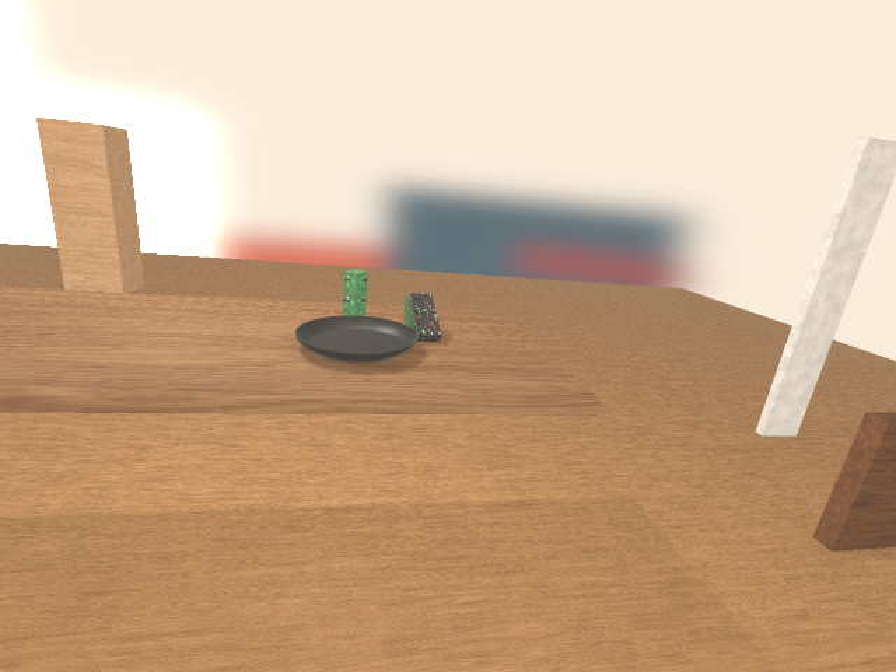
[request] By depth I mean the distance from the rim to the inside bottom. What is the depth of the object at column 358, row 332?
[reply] 1.0 inches
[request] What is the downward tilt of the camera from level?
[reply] 18 deg
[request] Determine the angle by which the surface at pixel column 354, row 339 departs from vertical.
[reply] 90 deg
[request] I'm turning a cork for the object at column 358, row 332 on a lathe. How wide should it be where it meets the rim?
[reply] 10.0 inches
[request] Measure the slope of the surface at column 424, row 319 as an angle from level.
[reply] 37 deg
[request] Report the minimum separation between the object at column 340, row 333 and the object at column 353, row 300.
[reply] 2.0 inches
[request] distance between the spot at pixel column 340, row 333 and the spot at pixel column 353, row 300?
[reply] 5.2 inches
